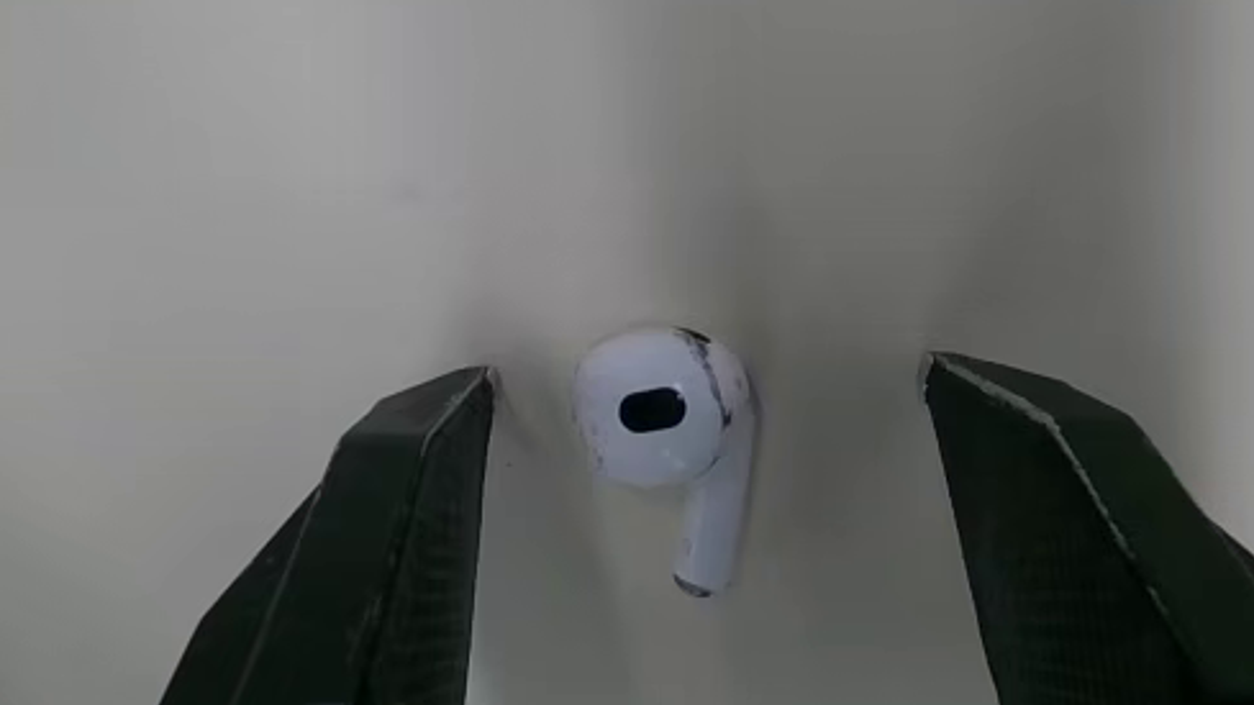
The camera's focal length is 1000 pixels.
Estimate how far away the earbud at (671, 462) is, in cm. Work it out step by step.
Actual size ≈ 1.7 cm
Opposite edges: (593, 462), (750, 462)
Apparent size = 750 − 593 = 157 px
Distance = focal length × actual size ÷ apparent size = 1000 × 1.7 ÷ 157 = 10.8 cm
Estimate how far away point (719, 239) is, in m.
0.105
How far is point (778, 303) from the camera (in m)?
0.107
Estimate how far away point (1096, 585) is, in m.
0.068
